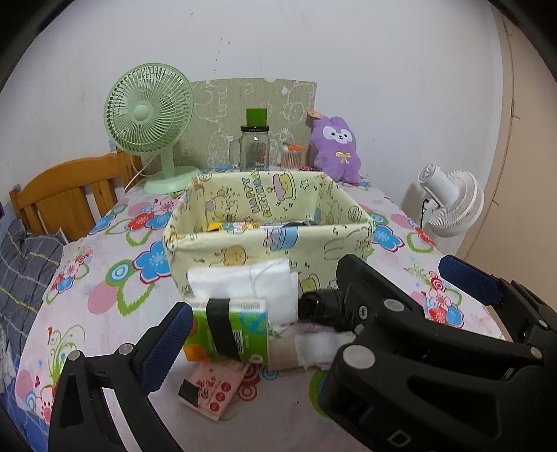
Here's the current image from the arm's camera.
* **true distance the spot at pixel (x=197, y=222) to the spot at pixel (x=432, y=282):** 34.5 cm
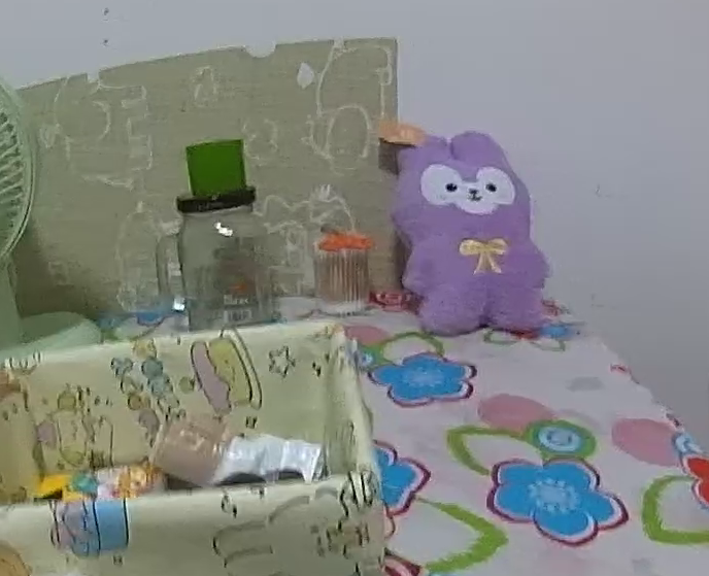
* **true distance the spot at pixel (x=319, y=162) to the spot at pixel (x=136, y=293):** 25.2 cm
